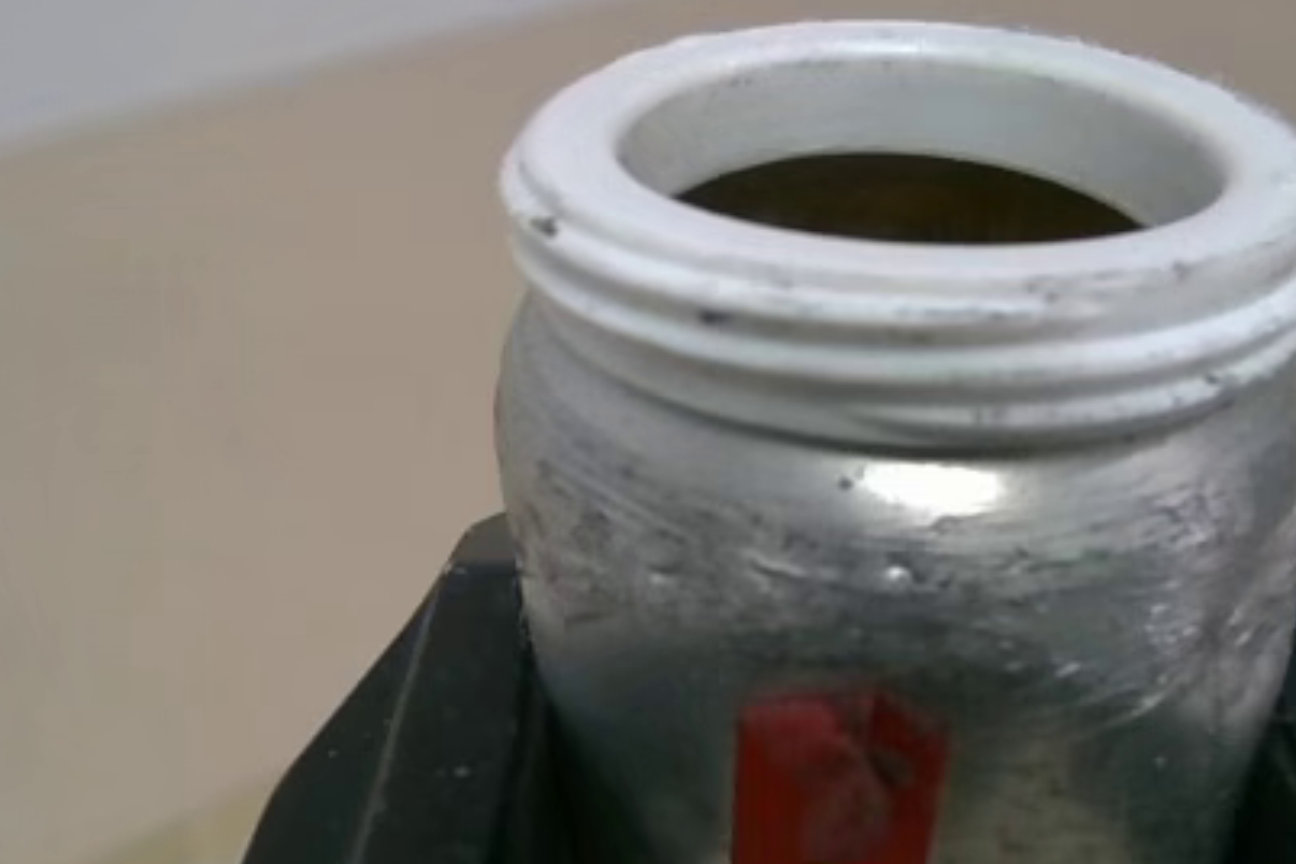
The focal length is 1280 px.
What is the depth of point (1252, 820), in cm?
6.7
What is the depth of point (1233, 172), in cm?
6.2
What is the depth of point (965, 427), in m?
0.053
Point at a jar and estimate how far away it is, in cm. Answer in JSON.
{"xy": [907, 527], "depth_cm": 5.4}
